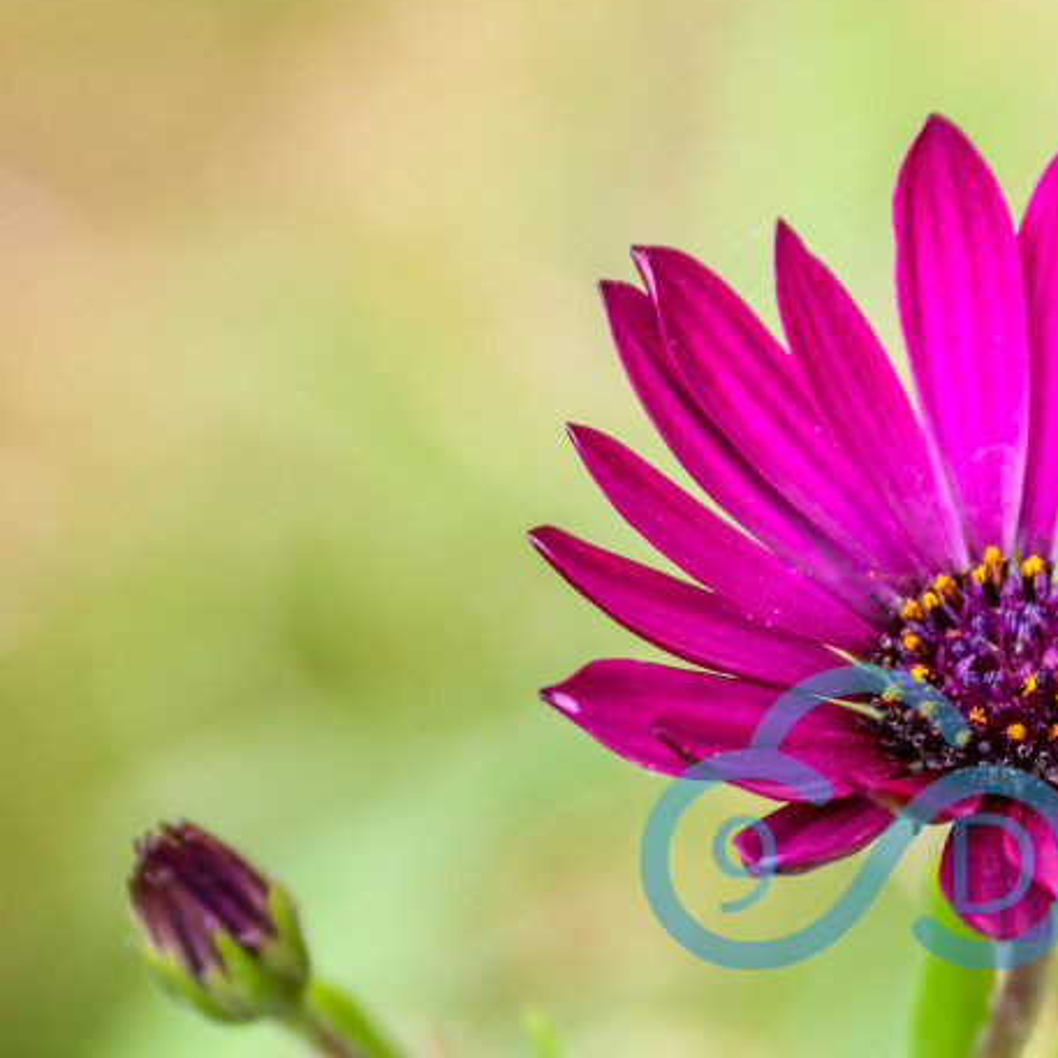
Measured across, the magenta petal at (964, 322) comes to 0.3 inches.
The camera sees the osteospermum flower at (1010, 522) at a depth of 7.5 inches.
